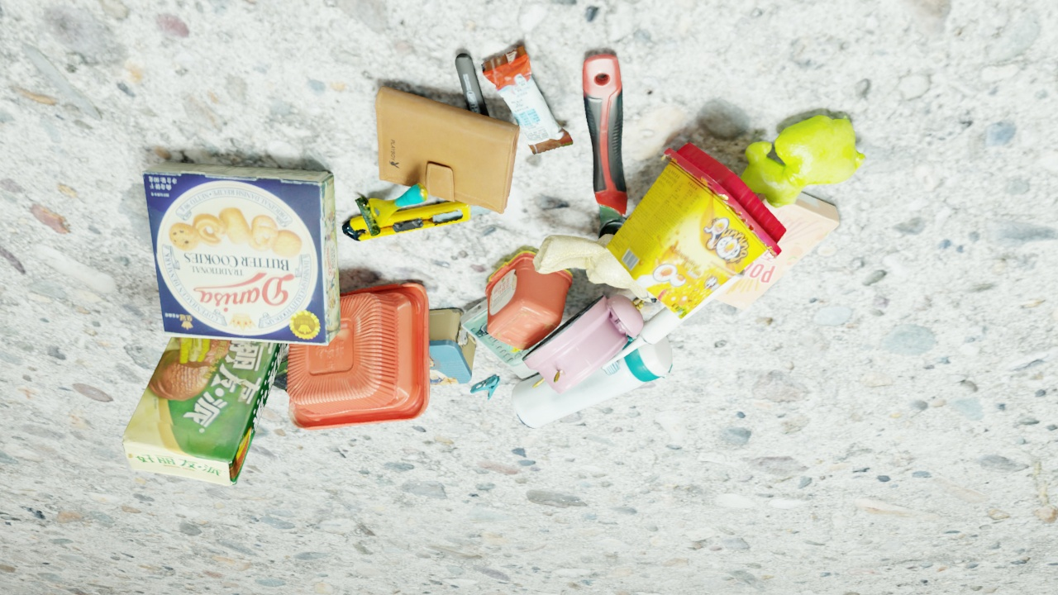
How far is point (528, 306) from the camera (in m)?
0.806
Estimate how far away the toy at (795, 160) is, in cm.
68.2
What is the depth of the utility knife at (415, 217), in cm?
80.1
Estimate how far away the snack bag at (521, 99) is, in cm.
67.2
